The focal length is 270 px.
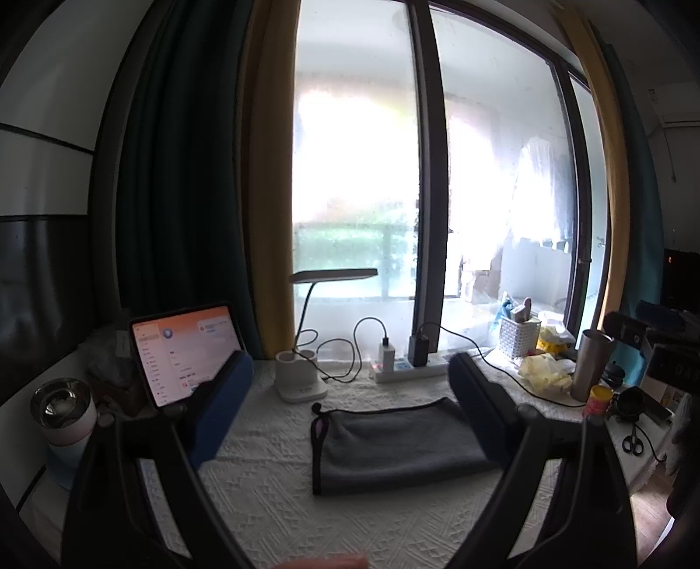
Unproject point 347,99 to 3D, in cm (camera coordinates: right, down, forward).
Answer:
(-0.2, -54.0, 65.3)

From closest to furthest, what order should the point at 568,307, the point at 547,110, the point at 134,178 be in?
the point at 134,178 → the point at 547,110 → the point at 568,307

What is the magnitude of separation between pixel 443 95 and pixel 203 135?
2.304 ft

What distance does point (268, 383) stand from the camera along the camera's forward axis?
547 mm

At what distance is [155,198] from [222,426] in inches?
23.11

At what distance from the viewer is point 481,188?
0.76 meters

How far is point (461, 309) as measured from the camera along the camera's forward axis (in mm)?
831

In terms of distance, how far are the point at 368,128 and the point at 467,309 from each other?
0.66 metres

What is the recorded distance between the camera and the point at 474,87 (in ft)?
2.21

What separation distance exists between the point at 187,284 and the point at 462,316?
32.13 inches

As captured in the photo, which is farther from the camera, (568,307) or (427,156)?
(568,307)

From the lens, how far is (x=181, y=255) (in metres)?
0.51

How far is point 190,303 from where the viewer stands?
539mm

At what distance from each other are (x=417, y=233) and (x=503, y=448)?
757mm

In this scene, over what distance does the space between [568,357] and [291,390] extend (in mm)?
753

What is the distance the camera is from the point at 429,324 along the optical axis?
30.94 inches

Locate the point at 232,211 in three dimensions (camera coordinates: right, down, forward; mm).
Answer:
(-235, -148, 495)

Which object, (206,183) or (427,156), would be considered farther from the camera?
(427,156)

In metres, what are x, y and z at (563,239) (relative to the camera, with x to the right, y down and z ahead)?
(0.963, -0.197, 0.896)

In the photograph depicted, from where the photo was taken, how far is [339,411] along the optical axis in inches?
17.91

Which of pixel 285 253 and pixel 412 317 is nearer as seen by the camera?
pixel 285 253

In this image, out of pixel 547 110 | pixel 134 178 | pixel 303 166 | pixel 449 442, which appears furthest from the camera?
pixel 547 110

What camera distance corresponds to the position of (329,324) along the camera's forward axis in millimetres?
771
